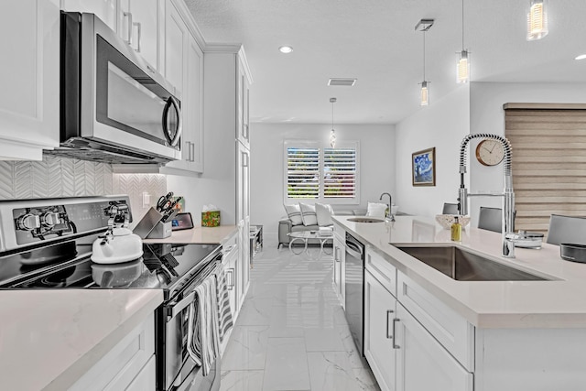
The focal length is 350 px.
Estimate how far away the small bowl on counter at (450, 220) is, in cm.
249.8
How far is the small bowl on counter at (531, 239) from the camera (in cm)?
169.5
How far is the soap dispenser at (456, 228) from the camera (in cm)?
198.9
